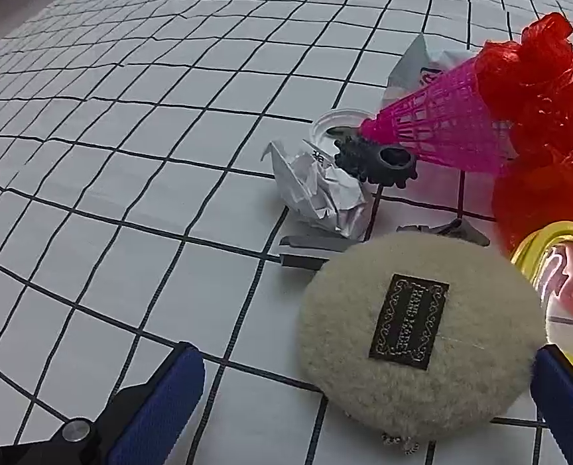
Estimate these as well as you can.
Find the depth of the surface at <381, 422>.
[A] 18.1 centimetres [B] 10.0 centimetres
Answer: B
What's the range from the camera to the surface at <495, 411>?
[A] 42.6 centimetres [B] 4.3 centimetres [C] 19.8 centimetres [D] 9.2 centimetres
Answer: D
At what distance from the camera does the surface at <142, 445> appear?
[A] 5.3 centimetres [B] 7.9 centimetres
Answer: B
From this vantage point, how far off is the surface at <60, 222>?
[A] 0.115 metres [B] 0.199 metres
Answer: B
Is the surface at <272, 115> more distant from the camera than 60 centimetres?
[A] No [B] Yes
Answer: A
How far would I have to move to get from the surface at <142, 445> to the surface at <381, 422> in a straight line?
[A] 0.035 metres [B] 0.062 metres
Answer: B
